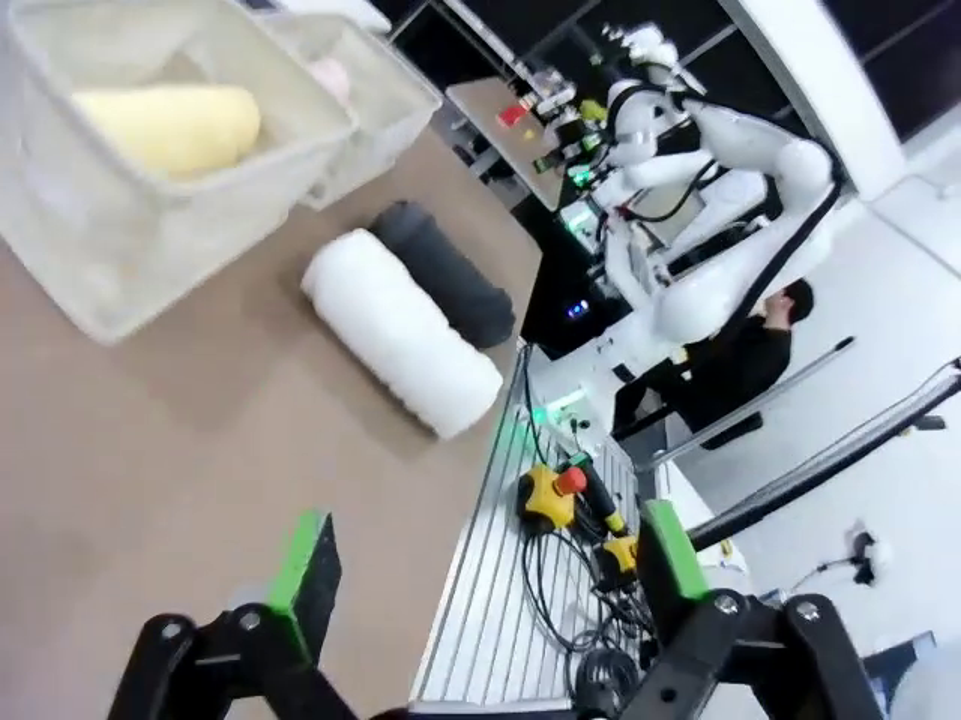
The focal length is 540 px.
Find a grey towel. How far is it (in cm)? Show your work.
Position in the image: (478, 308)
Endpoints: (383, 212), (506, 338)
Size in pixels = √((506 - 383)² + (338 - 212)²) = 176 px
Real size ≈ 20.5 cm
Distance from the camera = focal length · real size / size in pixels = 540 · 20.5 / 176 = 62.9 cm
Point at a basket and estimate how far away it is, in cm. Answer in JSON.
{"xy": [131, 239], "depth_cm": 26.2}
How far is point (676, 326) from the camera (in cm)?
88.5
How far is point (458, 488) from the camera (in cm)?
50.7
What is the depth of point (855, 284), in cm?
287.1
